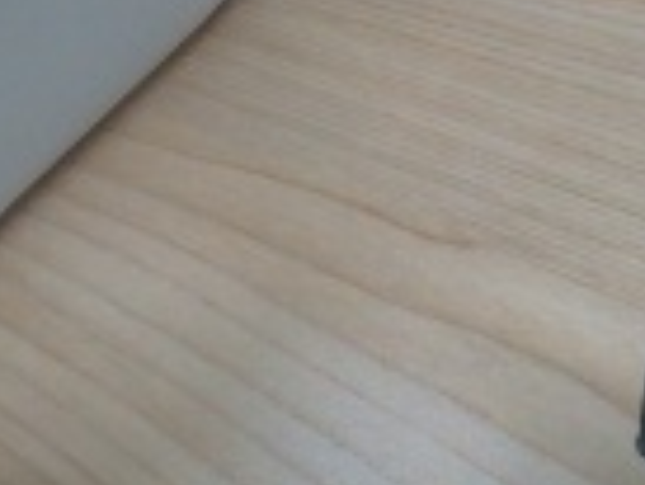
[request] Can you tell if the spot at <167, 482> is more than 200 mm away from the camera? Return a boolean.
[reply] false
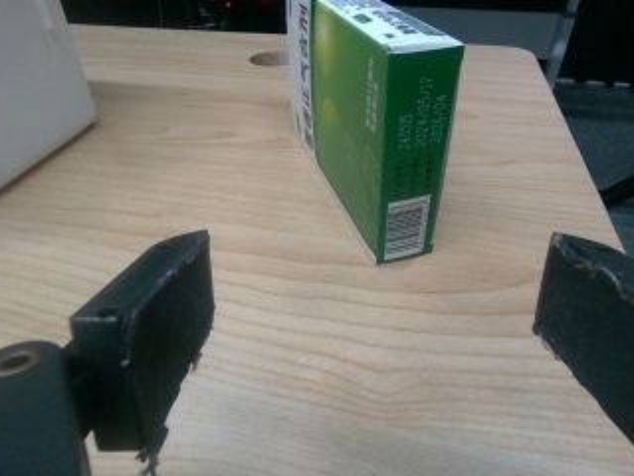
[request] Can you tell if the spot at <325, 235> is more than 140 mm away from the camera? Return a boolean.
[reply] true
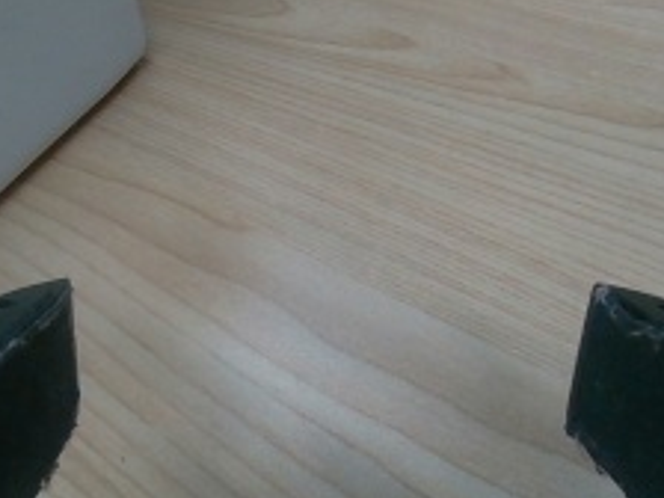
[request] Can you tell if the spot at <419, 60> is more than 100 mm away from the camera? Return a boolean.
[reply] true
